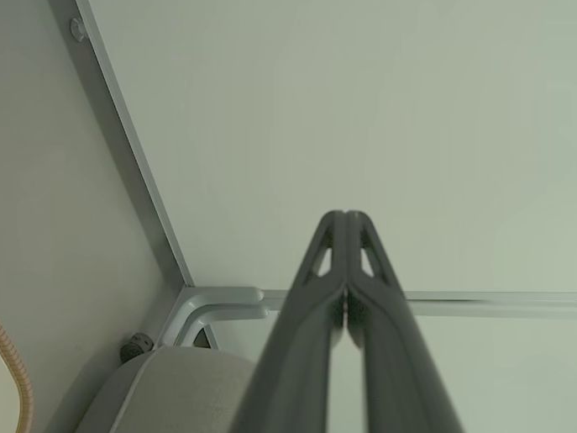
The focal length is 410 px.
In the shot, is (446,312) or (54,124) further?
(446,312)

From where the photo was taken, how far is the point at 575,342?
878 millimetres

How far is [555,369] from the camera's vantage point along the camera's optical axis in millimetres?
948

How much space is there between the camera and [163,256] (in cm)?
99.6

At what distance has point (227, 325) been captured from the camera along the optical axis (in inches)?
41.23

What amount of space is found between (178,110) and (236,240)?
0.944ft

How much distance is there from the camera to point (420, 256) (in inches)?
31.79

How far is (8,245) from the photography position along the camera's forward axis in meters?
0.596

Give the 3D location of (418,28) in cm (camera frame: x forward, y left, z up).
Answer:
(54.6, -18.3, 26.5)

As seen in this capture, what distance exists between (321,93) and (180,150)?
27.5 centimetres

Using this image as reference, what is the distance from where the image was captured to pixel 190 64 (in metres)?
0.643

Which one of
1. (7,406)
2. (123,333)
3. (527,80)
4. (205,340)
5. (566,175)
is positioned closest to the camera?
(7,406)

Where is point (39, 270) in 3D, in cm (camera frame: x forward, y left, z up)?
(64.8, 37.0, -8.0)

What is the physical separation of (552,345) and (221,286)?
2.559ft

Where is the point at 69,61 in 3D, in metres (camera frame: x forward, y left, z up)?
(0.694, 0.358, 0.255)

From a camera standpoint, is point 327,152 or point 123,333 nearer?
point 327,152

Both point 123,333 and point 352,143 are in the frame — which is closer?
point 352,143

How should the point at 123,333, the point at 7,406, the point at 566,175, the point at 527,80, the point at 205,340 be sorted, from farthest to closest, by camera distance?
the point at 205,340
the point at 123,333
the point at 566,175
the point at 527,80
the point at 7,406

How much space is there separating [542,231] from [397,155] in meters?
0.322

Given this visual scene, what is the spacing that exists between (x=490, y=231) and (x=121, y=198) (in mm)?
718

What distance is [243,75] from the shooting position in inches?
25.17

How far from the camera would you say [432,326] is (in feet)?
3.040

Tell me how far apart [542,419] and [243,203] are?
40.70 inches
